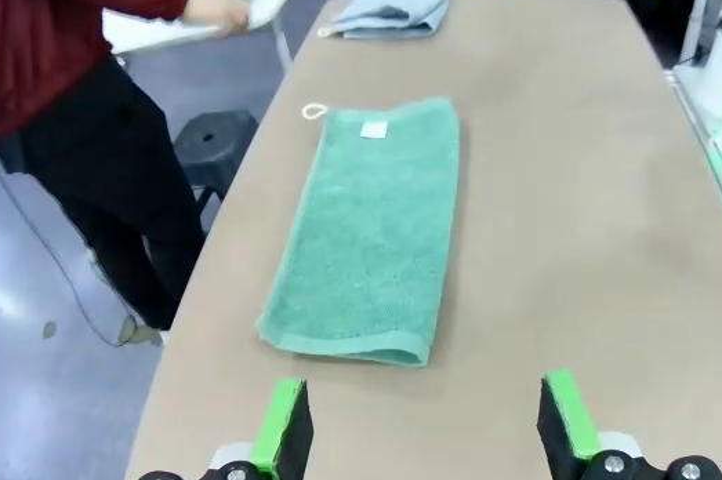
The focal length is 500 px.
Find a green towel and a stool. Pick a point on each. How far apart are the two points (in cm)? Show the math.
Green towel: at (358, 284), depth ≈ 48.4 cm
Stool: at (213, 142), depth ≈ 142.8 cm
Offset in the image plane ≈ 70.0 cm
Depth offset = 142.8 − 48.4 = 94.4 cm
Total distance = √(offset in the image plane² + depth offset²) = √(70.0² + 94.4²) = 117.5 cm
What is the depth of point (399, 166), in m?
0.584
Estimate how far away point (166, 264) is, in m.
1.075
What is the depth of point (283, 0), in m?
1.001
